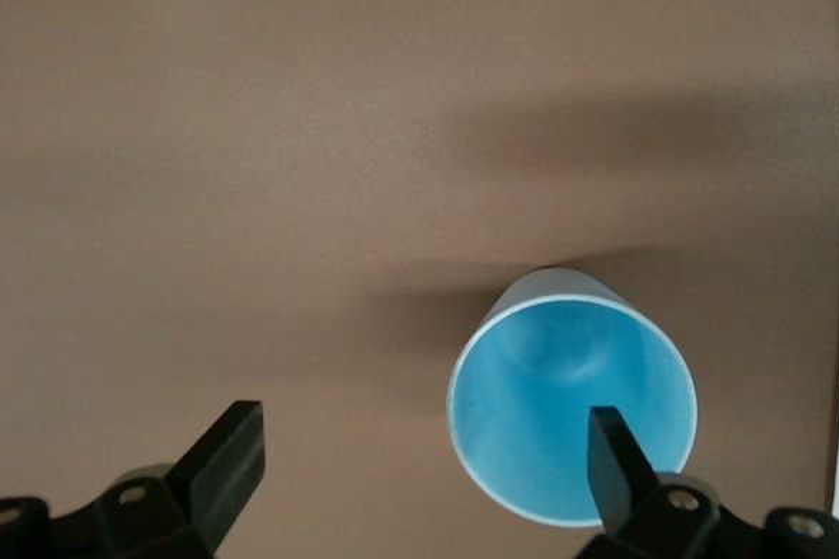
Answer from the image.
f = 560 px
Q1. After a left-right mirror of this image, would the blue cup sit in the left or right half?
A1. left

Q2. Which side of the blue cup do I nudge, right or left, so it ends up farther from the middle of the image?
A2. left

